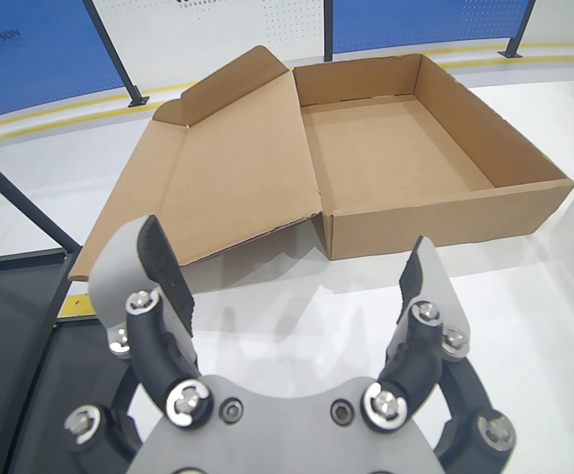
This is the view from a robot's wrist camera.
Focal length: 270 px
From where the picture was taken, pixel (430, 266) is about 102 mm away.
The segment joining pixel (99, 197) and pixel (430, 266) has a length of 1262 mm.
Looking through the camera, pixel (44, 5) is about 1130 mm away.
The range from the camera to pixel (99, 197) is 1032 mm.
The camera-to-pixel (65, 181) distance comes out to 1124 mm.
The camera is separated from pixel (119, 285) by 88 mm.
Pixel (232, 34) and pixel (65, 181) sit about 1231 mm from each other.
